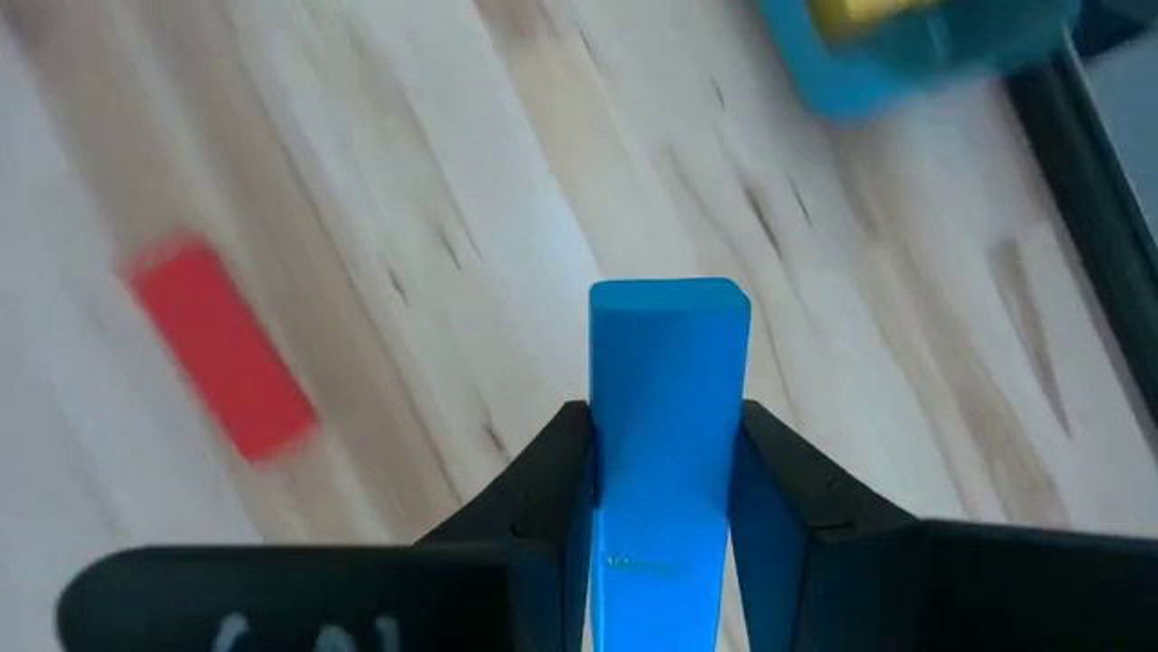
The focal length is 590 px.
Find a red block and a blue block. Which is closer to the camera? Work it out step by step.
Red block: at (256, 399), depth: about 22.7 cm
Blue block: at (670, 325), depth: about 8.4 cm
Comparison: 8.4 < 22.7
Closer to the camera: blue block
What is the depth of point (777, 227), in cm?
27.2
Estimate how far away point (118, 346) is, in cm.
23.2
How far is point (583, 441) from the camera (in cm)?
8.5
